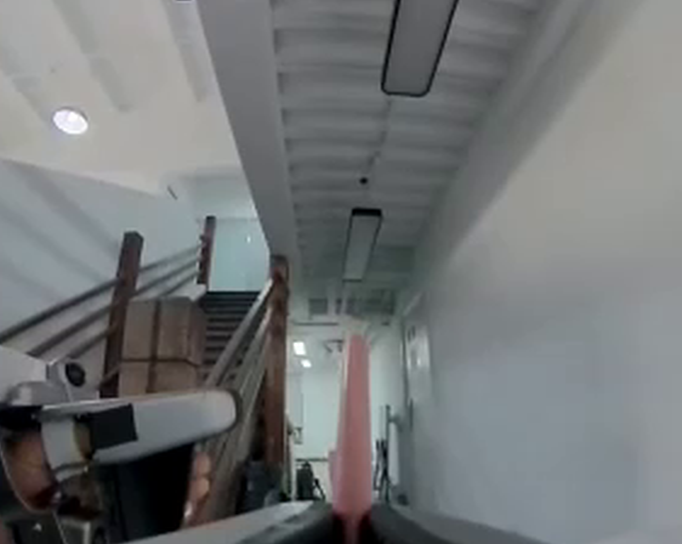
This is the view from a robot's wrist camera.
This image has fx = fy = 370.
Question: Less than 100 cm between the lens and the point at 353,163? (Y/N)
Answer: N

Question: Less than 67 cm between the lens and the point at 557,32? (Y/N)
Answer: N

Question: Less than 400 cm between the lens and the point at 285,81? (Y/N)
Answer: Y

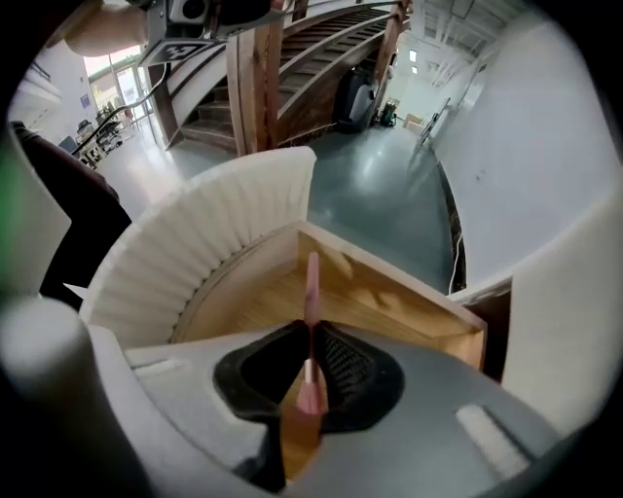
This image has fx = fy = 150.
Question: Less than 30 cm between the lens and the point at 420,231? (Y/N)
Answer: N

Question: Less than 80 cm between the lens and the point at 380,127? (Y/N)
Answer: N

Question: Less than 70 cm between the lens and the point at 300,146? (Y/N)
Answer: N

